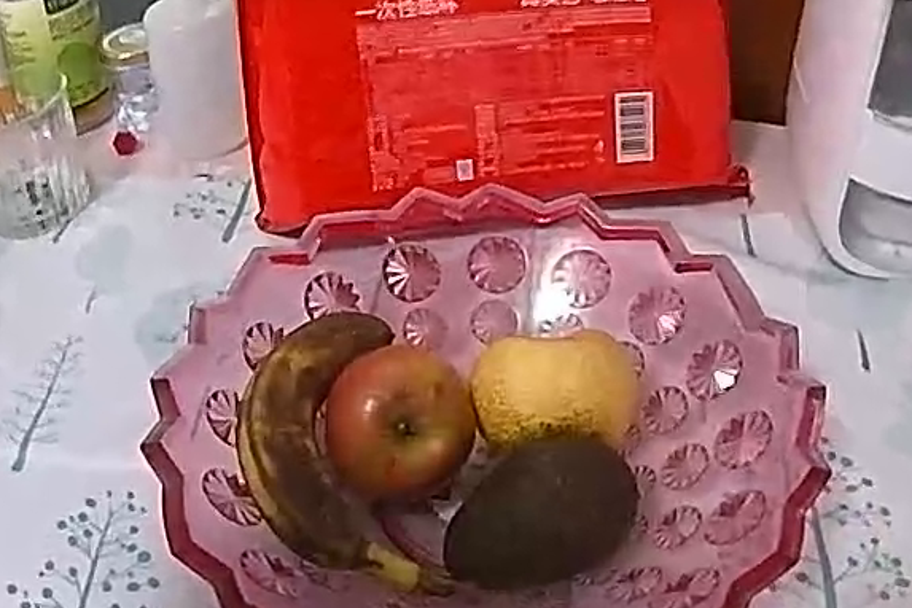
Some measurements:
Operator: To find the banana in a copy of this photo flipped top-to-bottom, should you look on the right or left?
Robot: Left
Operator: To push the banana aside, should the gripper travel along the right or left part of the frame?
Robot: Left
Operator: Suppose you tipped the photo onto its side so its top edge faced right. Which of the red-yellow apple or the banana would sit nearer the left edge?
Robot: The banana
